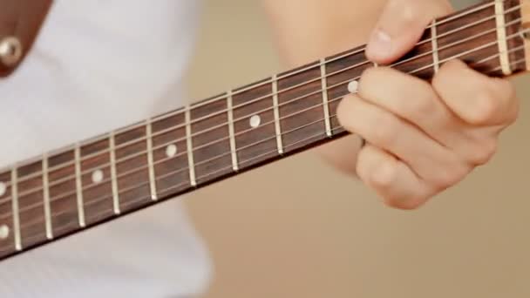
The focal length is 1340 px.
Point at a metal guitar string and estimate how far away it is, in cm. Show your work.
Location: (227, 167)
Endpoints: (0, 250), (523, 58)
Size in the image = sqrt((523 - 0)^2 + (250 - 58)^2) = 557 px
Physical size ≈ 33.0 cm
Depth = focal length * physical size / size in the image = 1340 * 33.0 / 557 = 79.4 cm
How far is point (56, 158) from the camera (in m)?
0.888
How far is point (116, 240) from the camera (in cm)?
93.4
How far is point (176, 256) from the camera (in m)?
0.948
